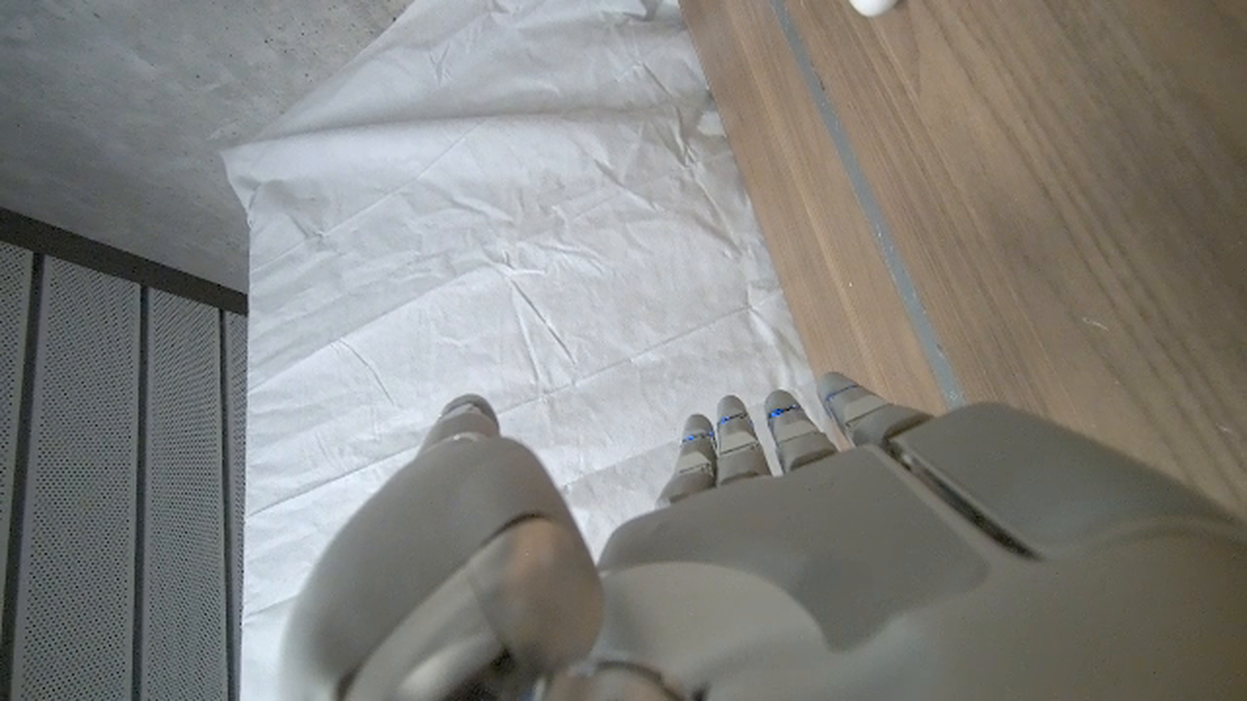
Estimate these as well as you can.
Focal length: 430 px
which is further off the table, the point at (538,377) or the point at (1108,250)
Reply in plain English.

It's the point at (538,377).

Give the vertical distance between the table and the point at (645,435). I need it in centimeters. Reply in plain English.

Its height is 21 cm.

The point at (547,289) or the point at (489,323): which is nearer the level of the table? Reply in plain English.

It's the point at (547,289).

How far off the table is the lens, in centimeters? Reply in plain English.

The camera is at 14 cm.

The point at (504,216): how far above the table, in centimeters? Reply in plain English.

Its height is 34 cm.

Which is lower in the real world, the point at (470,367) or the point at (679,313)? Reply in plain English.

The point at (679,313) is lower.

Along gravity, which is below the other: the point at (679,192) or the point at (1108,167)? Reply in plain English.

It's the point at (1108,167).

